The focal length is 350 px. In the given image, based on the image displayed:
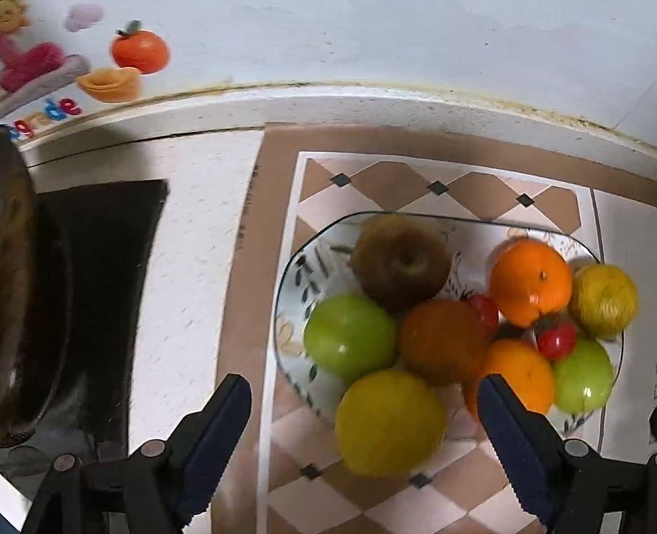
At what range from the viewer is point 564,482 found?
5.6 cm

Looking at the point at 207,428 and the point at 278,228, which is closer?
the point at 207,428

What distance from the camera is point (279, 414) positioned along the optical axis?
243 mm

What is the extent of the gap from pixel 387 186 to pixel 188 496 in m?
0.266

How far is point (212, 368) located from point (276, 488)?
0.109 meters

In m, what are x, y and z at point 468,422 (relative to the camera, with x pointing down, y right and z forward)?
(0.109, 0.096, 0.208)

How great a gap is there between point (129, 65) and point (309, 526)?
425mm

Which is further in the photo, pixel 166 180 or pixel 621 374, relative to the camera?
pixel 166 180

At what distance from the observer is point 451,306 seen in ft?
0.606

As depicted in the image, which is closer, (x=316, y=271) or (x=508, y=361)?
(x=508, y=361)

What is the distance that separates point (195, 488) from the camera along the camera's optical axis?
0.228ft

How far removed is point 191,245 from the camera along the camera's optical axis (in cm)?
29.0

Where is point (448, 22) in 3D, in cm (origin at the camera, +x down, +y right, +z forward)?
(-17.4, 7.8, 18.6)

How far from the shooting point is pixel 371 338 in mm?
195

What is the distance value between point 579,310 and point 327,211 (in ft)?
0.694

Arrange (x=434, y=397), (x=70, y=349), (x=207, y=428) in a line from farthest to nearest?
(x=70, y=349), (x=434, y=397), (x=207, y=428)

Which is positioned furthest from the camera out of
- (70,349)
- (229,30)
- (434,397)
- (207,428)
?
(70,349)

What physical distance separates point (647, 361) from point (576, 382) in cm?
14.4

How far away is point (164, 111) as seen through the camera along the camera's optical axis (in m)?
0.292

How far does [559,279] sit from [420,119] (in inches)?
7.15

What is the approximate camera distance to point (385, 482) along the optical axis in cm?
21.9

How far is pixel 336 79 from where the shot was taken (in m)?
0.265

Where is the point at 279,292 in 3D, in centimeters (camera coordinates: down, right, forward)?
(1.8, -3.5, 23.9)
